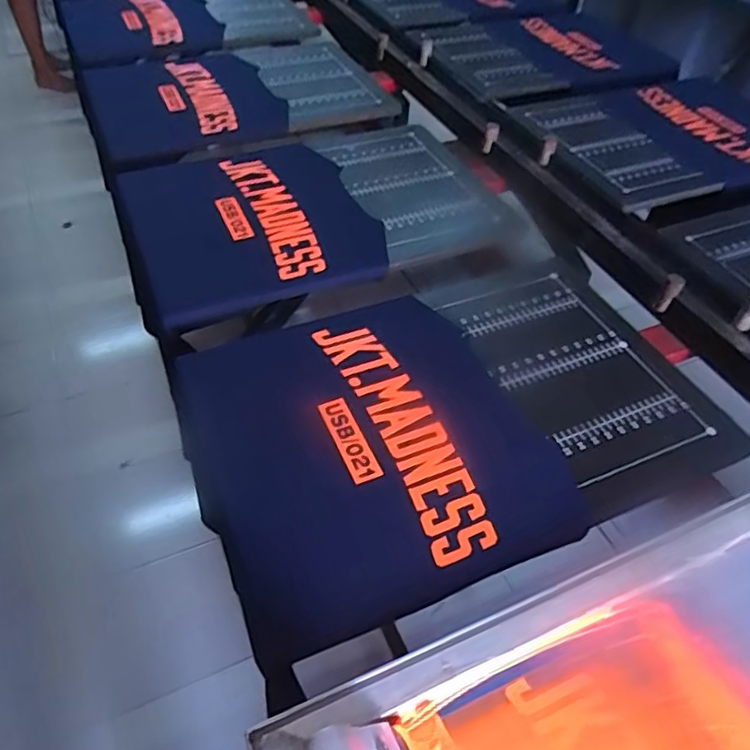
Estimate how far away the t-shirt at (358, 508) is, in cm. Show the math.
Endpoints: (236, 590), (560, 453)
Physical size ≈ 41.4 cm
Size in pixels = √((560 - 236)² + (590 - 453)²) = 352 px
Focal length ≈ 600 px
Depth = focal length × physical size / size in pixels = 600 × 41.4 / 352 = 70.6 cm
